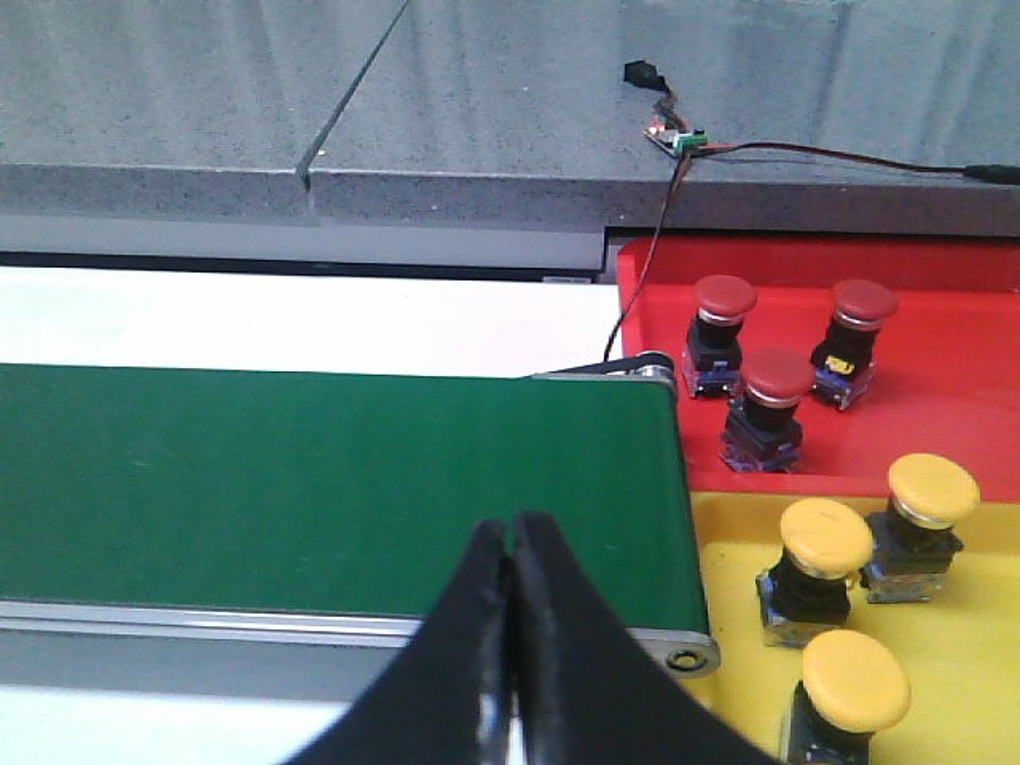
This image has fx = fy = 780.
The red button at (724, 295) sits nineteen inches from the camera.
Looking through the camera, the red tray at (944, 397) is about twenty inches away.
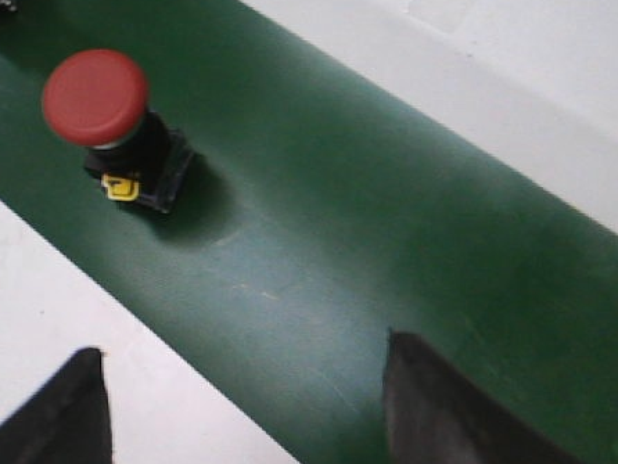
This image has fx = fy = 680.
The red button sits nine inches from the camera.
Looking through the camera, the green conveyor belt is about eleven inches away.
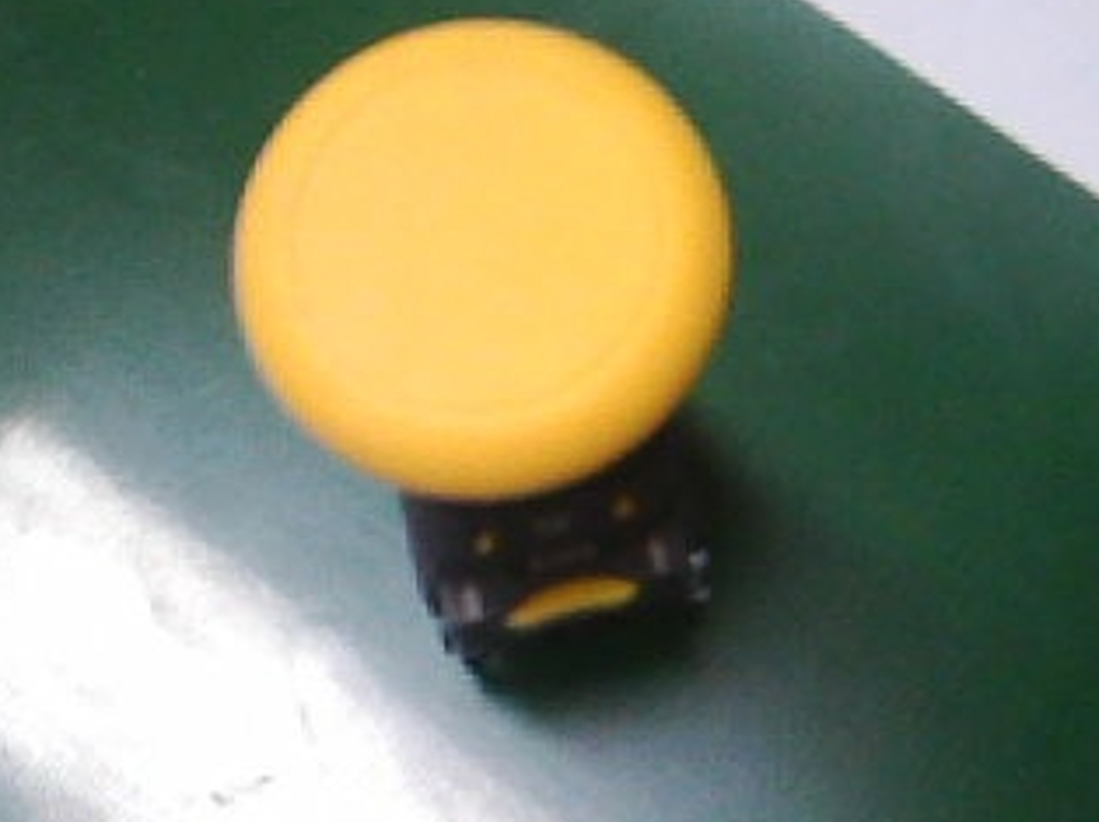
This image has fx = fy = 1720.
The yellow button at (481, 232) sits five inches from the camera.
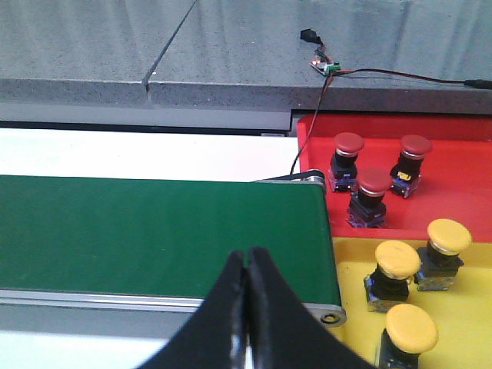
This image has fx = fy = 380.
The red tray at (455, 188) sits twenty inches from the camera.
